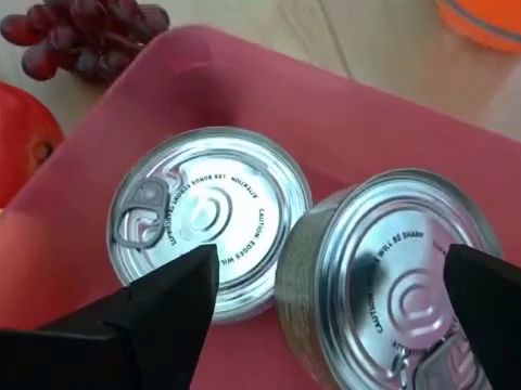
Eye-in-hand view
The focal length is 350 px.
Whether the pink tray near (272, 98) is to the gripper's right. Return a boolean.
False
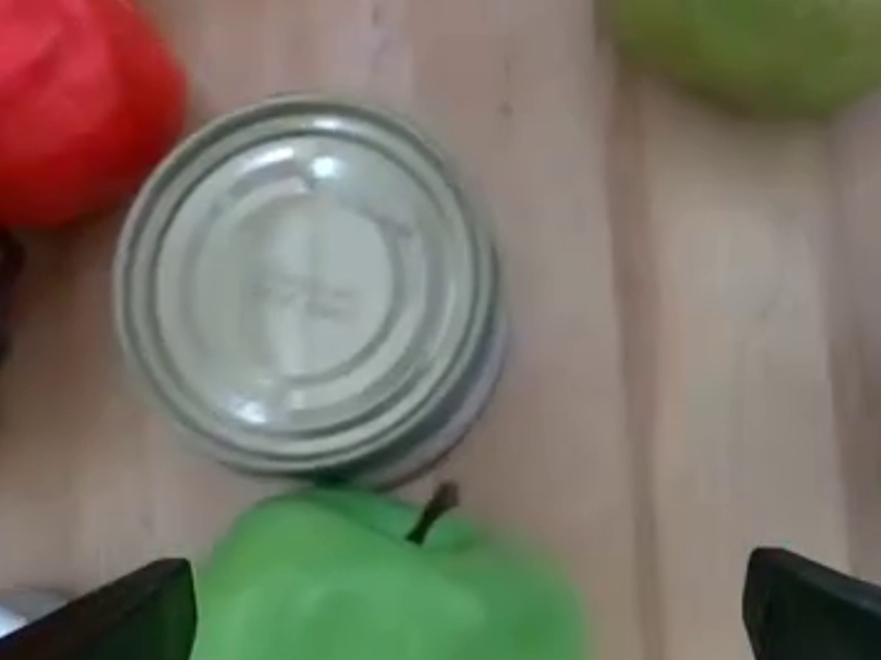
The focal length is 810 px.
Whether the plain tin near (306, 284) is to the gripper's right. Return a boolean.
False
